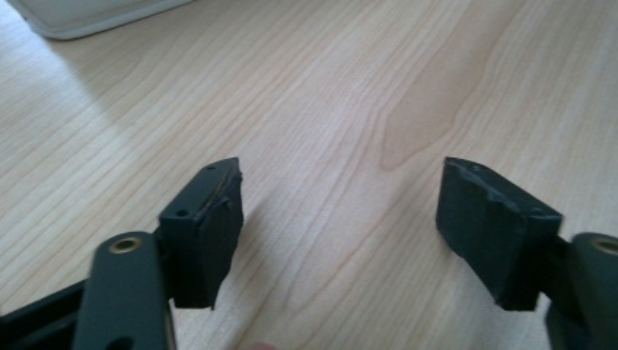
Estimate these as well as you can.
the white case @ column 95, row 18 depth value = 16 cm
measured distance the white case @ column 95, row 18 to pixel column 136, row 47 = 3 cm
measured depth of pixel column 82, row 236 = 11 cm
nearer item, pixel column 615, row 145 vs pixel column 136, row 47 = pixel column 615, row 145
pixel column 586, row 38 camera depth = 14 cm
